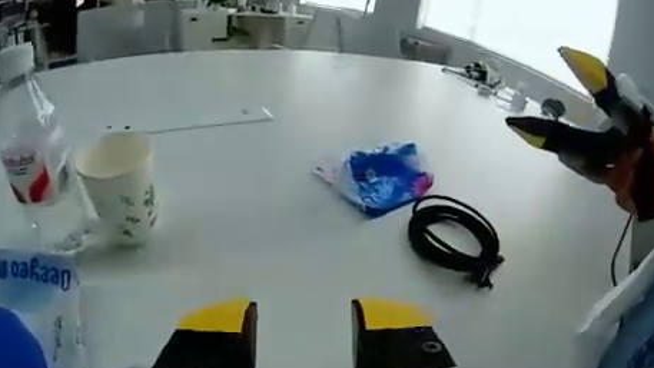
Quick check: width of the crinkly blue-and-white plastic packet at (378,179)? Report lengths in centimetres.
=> 7.5cm
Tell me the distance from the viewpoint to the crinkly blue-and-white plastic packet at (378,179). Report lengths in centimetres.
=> Roughly 35.6cm.
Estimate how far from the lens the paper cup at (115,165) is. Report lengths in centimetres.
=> Roughly 19.3cm.
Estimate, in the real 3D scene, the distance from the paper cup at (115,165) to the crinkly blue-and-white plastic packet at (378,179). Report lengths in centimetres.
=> That's roughly 28.2cm.
